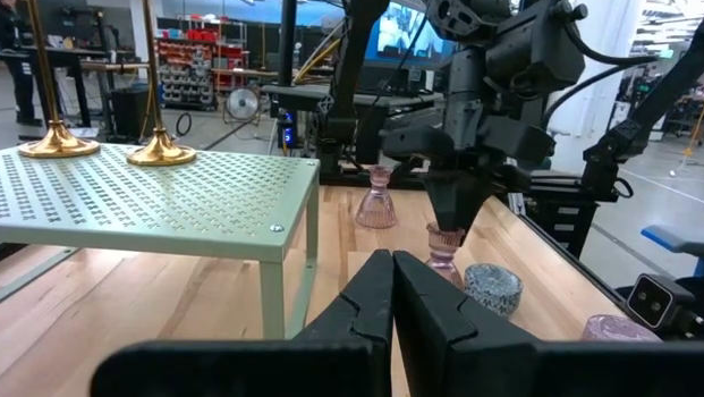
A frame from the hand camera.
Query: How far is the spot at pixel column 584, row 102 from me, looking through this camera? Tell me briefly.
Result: Looking through the camera, the spot at pixel column 584, row 102 is about 3.008 m away.
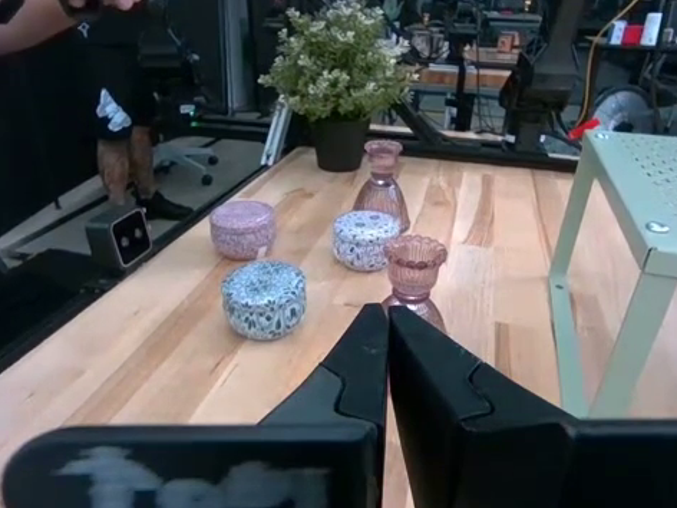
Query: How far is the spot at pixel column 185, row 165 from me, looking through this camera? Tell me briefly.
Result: Looking through the camera, the spot at pixel column 185, row 165 is about 3.359 m away.
